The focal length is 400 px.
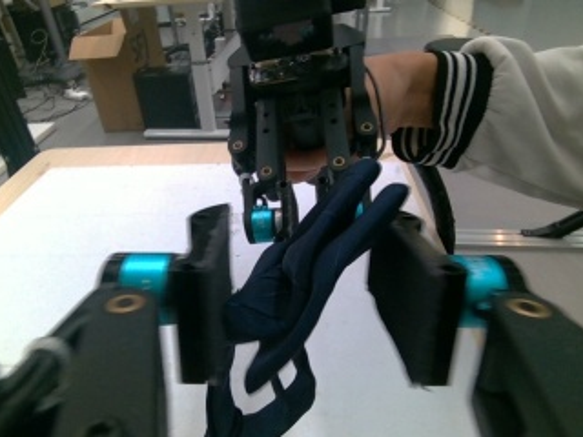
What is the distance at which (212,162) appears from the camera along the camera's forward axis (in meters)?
0.58

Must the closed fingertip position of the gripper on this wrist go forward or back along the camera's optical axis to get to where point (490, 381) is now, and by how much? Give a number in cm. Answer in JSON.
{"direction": "back", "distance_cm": 4.5}

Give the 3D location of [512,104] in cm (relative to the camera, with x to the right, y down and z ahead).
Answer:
(14.6, -7.6, 27.2)

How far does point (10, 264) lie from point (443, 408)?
416 mm

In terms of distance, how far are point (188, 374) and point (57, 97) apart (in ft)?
10.58

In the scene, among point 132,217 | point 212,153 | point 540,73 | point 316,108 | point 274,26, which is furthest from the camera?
point 212,153

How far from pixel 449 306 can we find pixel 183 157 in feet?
1.89

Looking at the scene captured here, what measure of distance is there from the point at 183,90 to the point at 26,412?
2147mm

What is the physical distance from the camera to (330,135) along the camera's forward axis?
0.19 metres

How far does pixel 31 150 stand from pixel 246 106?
52.85 inches

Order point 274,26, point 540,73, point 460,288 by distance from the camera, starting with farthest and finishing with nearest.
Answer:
point 540,73 > point 274,26 > point 460,288

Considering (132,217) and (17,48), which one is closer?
(132,217)

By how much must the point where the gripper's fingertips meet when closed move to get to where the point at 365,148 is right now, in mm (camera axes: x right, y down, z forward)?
(33, -40, 73)

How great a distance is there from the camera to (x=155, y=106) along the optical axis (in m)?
2.07

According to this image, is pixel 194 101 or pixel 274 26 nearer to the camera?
pixel 274 26

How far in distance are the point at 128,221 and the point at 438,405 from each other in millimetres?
357

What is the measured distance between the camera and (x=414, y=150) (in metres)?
0.30

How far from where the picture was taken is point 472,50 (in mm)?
276

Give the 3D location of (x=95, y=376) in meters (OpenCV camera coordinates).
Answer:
(-0.026, 0.021, 0.051)

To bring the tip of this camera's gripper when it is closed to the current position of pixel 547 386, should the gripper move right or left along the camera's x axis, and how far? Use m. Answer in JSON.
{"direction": "right", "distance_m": 0.032}

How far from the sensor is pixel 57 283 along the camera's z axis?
365 mm

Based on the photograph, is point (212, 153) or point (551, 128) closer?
point (551, 128)

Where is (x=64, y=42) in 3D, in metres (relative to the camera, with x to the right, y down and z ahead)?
(-1.808, -1.403, 3.002)

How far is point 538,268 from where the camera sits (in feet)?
4.51

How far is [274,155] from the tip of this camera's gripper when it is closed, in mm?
88

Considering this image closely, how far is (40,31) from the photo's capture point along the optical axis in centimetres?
289.8

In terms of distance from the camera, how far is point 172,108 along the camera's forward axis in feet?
6.79
